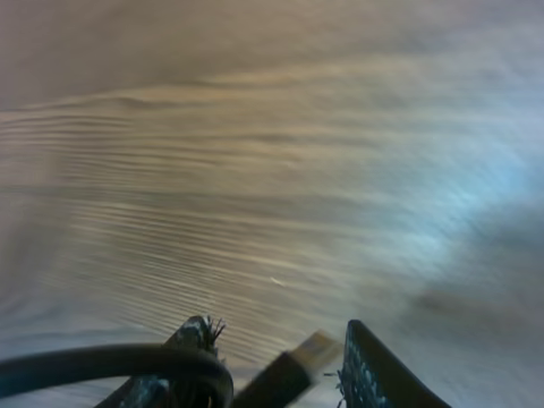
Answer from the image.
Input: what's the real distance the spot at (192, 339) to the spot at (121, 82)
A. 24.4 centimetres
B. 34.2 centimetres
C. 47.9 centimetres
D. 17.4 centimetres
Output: A
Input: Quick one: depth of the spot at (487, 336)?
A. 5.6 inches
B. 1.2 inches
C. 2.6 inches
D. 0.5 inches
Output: A
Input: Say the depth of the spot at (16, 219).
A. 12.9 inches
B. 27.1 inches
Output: A
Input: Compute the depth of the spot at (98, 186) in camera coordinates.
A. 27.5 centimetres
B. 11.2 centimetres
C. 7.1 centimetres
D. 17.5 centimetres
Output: A
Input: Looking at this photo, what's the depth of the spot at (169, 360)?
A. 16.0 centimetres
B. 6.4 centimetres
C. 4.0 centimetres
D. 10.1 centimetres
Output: B
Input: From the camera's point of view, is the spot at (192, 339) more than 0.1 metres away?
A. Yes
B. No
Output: B
